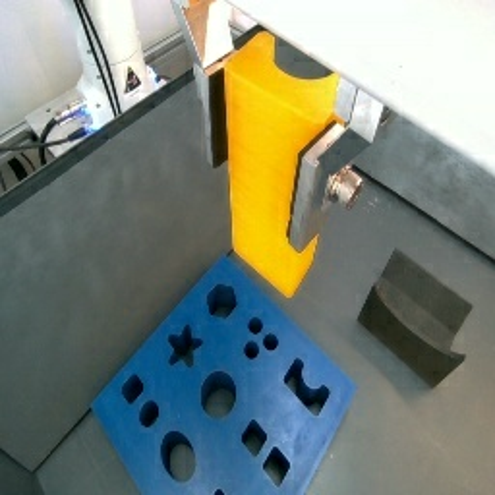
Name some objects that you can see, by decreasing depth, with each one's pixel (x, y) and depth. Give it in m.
- black curved block: [408, 310], 0.462 m
- blue board with holes: [227, 395], 0.409 m

